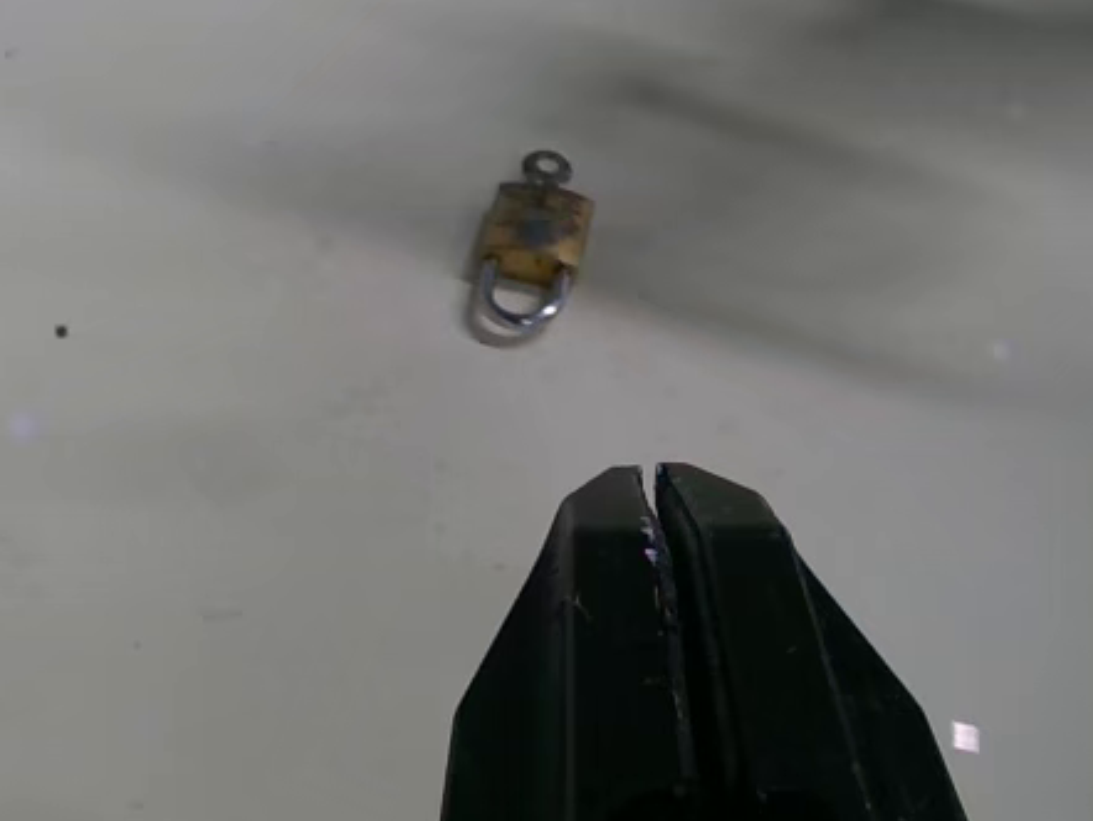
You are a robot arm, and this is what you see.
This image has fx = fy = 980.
The brass padlock seen at <535, 233> lies at roughly 9 inches from the camera.
To grasp the brass padlock seen at <535, 233>, the gripper must open about 1 inch.
